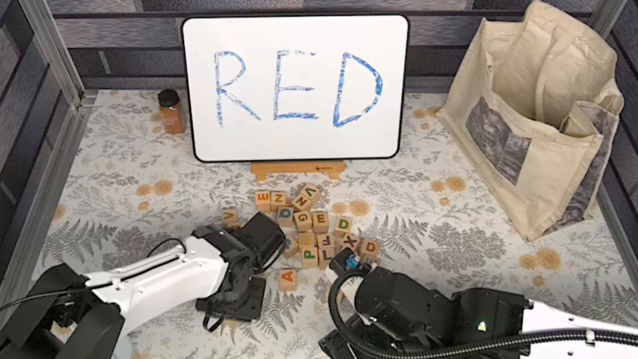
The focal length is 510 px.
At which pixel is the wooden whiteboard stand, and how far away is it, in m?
(261, 168), 1.043 m
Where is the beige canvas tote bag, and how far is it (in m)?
(532, 101), 1.055 m
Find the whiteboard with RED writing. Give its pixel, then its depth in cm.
(261, 88), 97.9 cm
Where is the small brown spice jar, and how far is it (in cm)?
(171, 112), 110.3 cm
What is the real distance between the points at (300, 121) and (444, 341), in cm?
54.3
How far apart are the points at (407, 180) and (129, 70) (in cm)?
70.5
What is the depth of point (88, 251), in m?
0.969
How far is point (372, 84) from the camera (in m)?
0.973
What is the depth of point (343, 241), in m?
0.957
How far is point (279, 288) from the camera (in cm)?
91.8
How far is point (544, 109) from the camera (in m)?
1.054
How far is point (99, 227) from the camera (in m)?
1.004
